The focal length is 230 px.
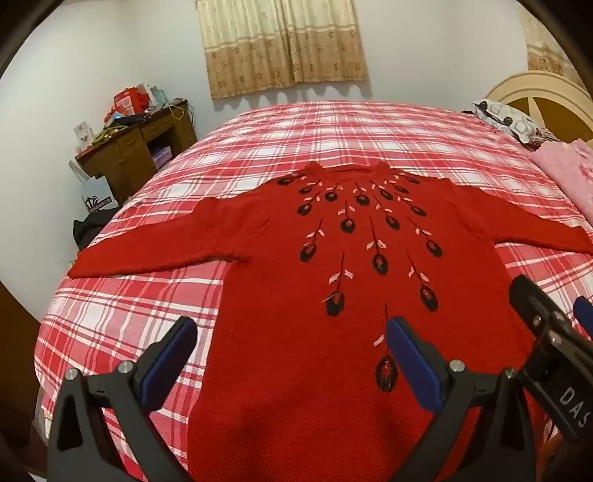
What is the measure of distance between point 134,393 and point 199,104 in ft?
8.50

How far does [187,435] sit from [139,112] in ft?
8.01

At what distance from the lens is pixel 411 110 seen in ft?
2.86

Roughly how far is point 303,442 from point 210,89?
98.03 inches

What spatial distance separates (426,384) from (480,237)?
28.9 centimetres

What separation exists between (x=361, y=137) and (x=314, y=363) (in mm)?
594

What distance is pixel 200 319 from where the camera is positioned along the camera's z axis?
0.742ft

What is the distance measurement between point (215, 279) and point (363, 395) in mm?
205

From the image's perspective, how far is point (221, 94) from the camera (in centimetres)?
174.7

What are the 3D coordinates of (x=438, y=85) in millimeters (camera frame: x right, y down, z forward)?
(1429, -1615, 1370)

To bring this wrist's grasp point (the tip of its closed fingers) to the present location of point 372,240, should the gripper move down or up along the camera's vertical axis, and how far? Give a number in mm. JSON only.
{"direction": "up", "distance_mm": 50}

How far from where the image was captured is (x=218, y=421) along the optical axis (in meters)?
0.15

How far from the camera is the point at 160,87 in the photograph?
5.513 ft

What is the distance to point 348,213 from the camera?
0.31 m

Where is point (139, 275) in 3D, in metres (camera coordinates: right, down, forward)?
(-0.225, 0.034, 0.284)

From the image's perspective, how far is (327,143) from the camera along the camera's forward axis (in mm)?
537

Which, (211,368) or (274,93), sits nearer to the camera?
(211,368)

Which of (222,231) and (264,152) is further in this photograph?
(264,152)

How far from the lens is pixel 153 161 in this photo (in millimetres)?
1512

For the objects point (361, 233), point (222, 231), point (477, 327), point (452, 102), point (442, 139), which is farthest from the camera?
point (452, 102)

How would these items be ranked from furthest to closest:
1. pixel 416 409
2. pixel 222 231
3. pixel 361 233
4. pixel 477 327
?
pixel 222 231, pixel 361 233, pixel 477 327, pixel 416 409

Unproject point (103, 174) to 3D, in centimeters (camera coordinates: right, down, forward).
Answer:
(-149.2, -62.5, 126.9)

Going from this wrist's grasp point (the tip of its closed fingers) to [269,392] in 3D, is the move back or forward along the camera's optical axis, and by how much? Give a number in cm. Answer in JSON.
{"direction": "forward", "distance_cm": 3.4}

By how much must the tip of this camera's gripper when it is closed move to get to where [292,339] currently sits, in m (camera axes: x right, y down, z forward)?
(0.003, 0.044, 0.065)

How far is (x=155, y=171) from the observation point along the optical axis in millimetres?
1548

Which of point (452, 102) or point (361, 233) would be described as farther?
point (452, 102)

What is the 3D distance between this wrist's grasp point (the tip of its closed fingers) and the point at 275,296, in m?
0.10
